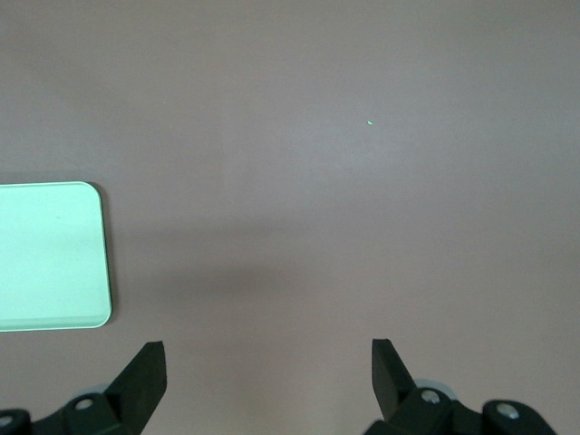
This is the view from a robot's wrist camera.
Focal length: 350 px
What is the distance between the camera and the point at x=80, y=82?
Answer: ~59.2 cm
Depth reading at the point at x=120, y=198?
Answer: ~61.7 cm
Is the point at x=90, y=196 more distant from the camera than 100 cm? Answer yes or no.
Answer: no
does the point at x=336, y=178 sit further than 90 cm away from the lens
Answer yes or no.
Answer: no
